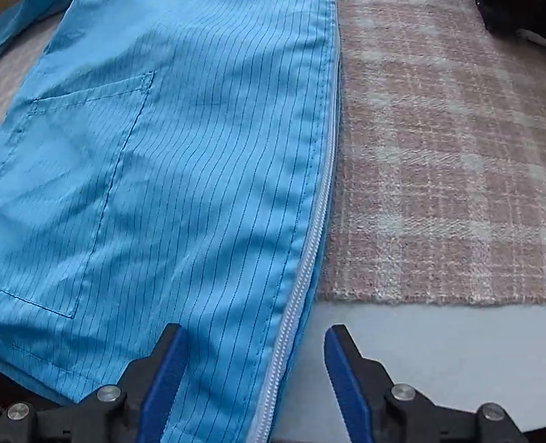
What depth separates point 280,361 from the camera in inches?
4.26

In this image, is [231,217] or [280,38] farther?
[280,38]

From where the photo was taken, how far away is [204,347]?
0.115m

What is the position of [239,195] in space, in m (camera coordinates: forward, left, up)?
(0.137, 0.014, 0.011)

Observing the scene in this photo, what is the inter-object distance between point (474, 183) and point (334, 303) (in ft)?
0.314

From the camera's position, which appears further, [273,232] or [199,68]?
[199,68]

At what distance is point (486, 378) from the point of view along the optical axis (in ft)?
0.366

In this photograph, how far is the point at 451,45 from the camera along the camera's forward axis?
178 millimetres

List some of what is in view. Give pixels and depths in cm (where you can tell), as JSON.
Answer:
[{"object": "darker blue sleeve", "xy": [6, 38]}, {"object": "white zipper", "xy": [296, 306], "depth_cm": 11.6}]

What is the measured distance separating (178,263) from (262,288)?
40mm

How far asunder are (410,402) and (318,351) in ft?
0.217

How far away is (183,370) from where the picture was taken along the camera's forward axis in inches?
4.18

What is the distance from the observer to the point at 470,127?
0.155 m

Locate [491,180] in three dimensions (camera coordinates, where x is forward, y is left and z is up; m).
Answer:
(0.143, -0.116, 0.024)

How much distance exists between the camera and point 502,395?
0.107 metres

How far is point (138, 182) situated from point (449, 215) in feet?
0.502

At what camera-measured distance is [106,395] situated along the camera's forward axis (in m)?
0.067

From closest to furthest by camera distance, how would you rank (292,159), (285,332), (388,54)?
(285,332) < (292,159) < (388,54)
